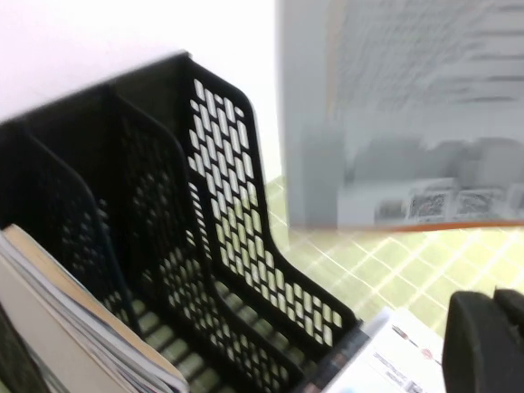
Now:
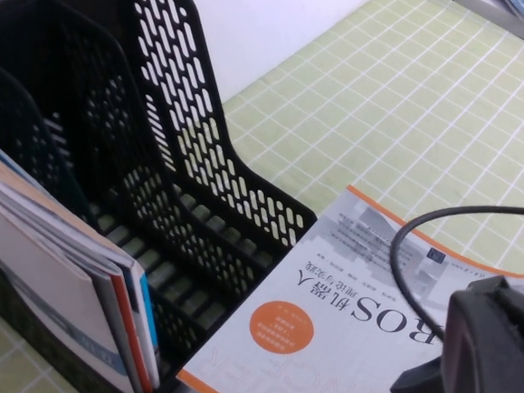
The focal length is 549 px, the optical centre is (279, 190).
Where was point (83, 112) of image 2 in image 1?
[130, 200]
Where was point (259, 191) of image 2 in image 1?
[295, 285]
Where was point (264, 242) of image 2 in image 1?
[297, 338]
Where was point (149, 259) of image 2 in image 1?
[177, 350]
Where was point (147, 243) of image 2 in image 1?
[176, 332]
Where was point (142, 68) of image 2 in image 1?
[189, 158]
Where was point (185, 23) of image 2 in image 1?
[239, 122]
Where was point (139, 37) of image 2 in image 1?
[190, 130]
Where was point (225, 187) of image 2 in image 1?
[261, 278]
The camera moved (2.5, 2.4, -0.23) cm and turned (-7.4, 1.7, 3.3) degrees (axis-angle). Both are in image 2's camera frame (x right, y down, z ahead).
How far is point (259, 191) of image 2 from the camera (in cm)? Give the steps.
Same point in image 1: (295, 285)
Lens distortion: small
Corrected for the turn = (295, 285) rotated by (7.4, -1.7, -3.3) degrees = (282, 213)
Parallax in x = 282 - 259 = 23 px
Pixels from centre = 282 - 279 = 3 px
Depth = (focal length × move right - pixels from centre × move ahead) / parallax = (549 × 2.5 - 3 × (-0.23)) / 23 = (1372.5 - (-0.69)) / 23 = 1373.19 / 23 = 59.7 cm
